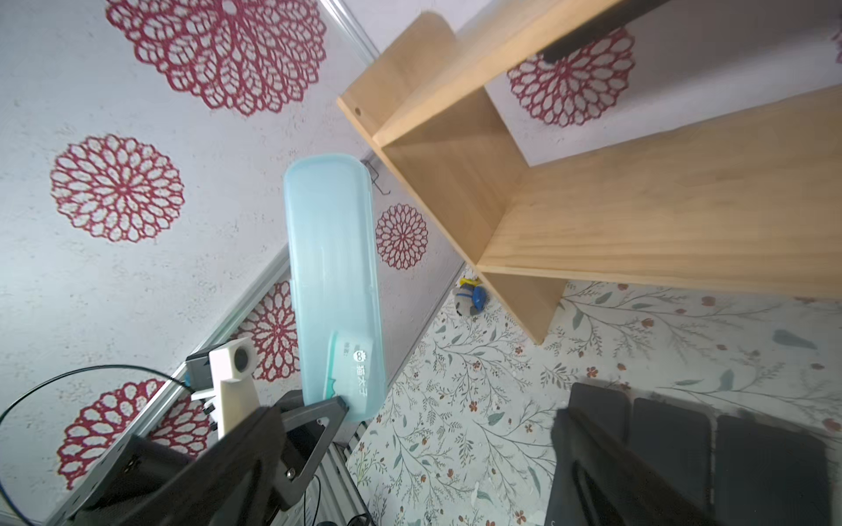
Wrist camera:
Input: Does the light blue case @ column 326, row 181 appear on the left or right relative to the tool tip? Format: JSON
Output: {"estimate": "left"}
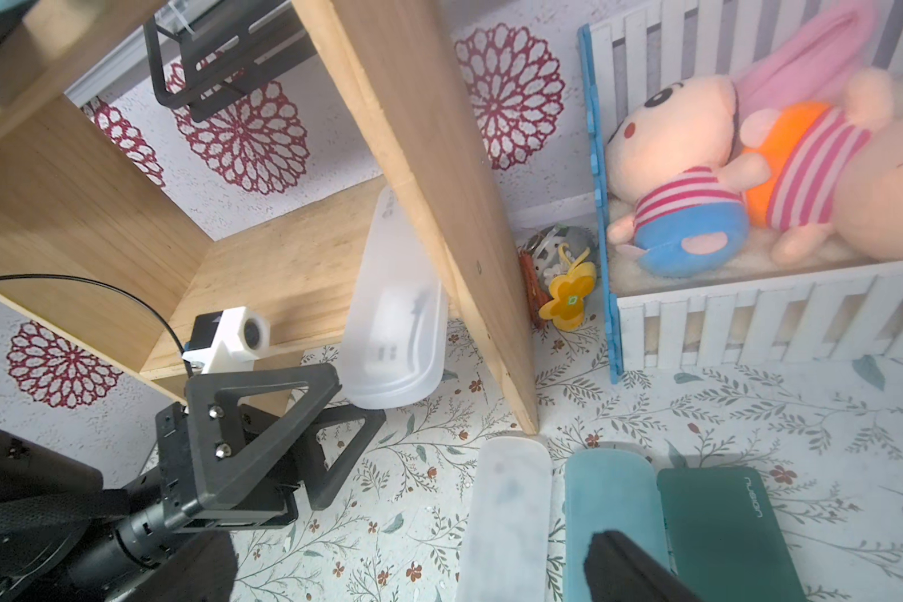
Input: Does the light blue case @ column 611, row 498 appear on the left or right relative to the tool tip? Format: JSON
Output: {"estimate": "right"}
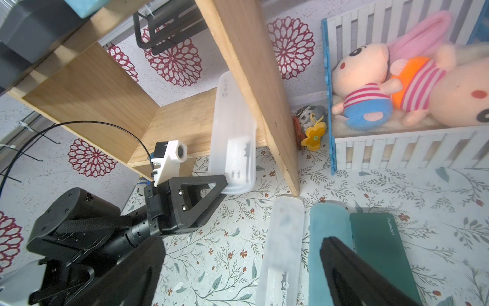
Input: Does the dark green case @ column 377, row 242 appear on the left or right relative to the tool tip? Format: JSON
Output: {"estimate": "right"}
